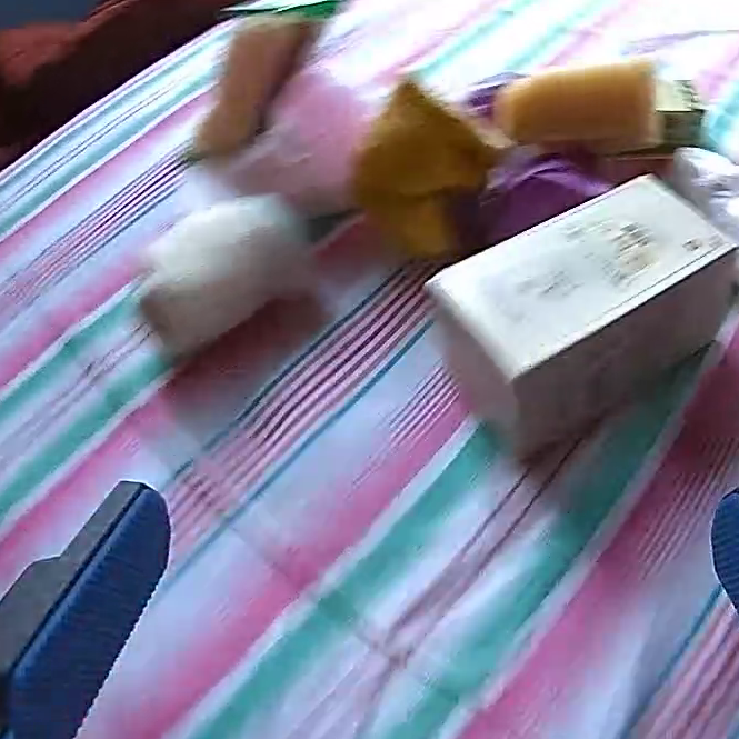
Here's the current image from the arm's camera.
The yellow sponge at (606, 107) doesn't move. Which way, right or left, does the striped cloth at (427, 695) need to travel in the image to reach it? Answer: right
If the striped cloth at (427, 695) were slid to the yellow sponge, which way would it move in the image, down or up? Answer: up
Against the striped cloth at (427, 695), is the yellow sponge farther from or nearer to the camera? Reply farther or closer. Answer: farther
